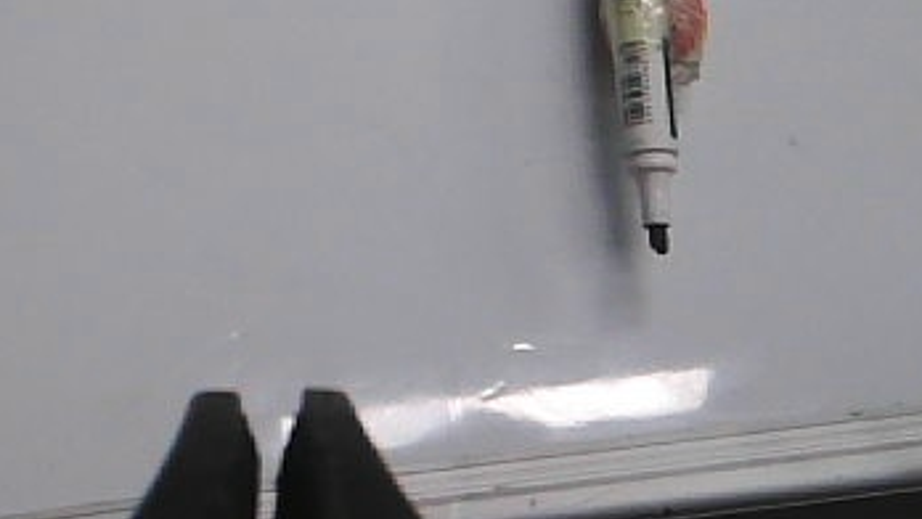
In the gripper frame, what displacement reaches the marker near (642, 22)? 10.4 centimeters to the right, 2.9 centimeters down, 24.0 centimeters forward
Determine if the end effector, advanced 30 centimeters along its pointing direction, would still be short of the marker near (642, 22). no
